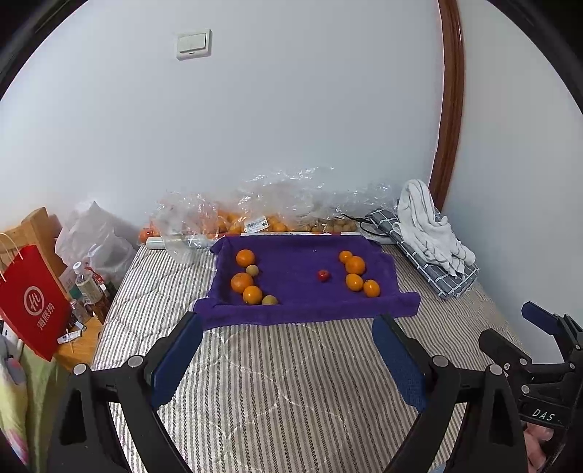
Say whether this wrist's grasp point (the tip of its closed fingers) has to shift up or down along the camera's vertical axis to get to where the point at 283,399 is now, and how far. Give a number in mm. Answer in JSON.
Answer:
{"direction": "down", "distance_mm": 160}

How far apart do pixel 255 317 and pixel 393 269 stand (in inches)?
11.55

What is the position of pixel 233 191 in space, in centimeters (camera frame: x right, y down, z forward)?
(-14.7, -16.3, 57.5)

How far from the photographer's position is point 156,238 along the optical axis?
48.5cm

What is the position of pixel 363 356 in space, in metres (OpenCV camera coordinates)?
(0.118, 0.162, 0.311)

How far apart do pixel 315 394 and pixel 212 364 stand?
0.154m

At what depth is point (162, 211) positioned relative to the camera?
0.478m

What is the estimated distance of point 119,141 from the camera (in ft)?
1.435

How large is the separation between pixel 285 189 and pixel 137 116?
0.469 meters

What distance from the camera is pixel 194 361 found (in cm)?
28.7

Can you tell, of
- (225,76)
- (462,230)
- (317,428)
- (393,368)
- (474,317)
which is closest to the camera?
(393,368)

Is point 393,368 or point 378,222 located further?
point 378,222

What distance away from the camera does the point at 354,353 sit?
12.42 inches

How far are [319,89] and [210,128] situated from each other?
0.989 ft

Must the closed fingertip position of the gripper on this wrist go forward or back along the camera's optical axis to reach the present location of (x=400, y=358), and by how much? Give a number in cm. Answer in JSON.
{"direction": "back", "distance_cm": 5.1}

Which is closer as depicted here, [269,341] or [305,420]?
[305,420]

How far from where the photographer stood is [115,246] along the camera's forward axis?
1.639 ft

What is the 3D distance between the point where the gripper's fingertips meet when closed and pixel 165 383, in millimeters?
81

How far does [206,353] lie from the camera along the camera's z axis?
0.300 metres

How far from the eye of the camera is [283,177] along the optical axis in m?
0.558

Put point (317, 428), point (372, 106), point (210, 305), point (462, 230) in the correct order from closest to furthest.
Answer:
point (317, 428), point (210, 305), point (372, 106), point (462, 230)

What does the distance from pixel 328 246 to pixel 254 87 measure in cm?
44.3

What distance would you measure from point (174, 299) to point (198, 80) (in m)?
0.521

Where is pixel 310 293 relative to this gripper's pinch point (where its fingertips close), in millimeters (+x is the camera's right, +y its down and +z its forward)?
(42, 41, 281)

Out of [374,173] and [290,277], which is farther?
[374,173]

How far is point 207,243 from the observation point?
0.494m

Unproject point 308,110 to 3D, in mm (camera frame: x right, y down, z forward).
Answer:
(52, -373, 502)
